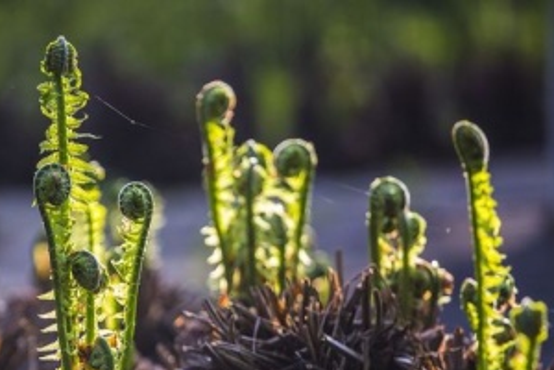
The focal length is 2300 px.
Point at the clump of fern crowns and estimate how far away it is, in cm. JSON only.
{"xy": [85, 267], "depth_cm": 122.9}
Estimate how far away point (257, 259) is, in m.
1.514
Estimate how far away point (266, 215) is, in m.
1.510
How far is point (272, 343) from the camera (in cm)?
136.6
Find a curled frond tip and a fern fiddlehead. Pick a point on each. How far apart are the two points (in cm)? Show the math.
Curled frond tip: at (471, 147), depth ~ 121.2 cm
Fern fiddlehead: at (482, 298), depth ~ 122.6 cm
Gap in the image plane ~ 8.0 cm
Depth gap = 122.6 - 121.2 = 1.4 cm
Distance = sqrt(gap in the image plane**2 + depth gap**2) = sqrt(8.0**2 + 1.4**2) = 8.1 cm
